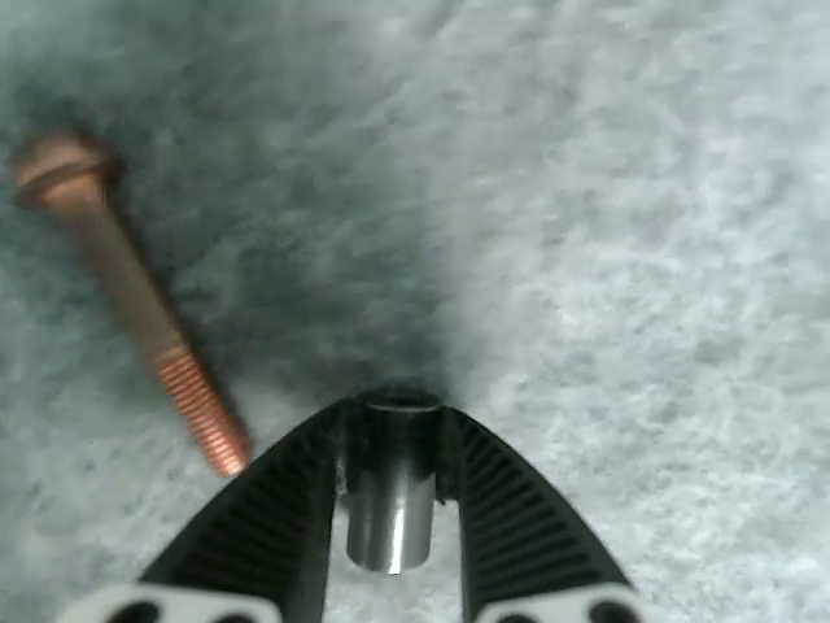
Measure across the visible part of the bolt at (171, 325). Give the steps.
Real size ≈ 6.6 cm
Edges: (37, 140), (244, 426)
Size in pixels = √((244 - 37)² + (426 - 140)²) = 353 px
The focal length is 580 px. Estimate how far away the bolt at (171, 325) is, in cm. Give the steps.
Depth = focal length · real size / size in pixels = 580 · 6.6 / 353 = 10.8 cm
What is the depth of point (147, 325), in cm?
11.4
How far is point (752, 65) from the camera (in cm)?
11.5
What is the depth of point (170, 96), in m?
0.112
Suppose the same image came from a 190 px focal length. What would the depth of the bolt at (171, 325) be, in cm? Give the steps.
Depth = focal length · real size / size in pixels = 190 · 6.6 / 353 = 3.6 cm
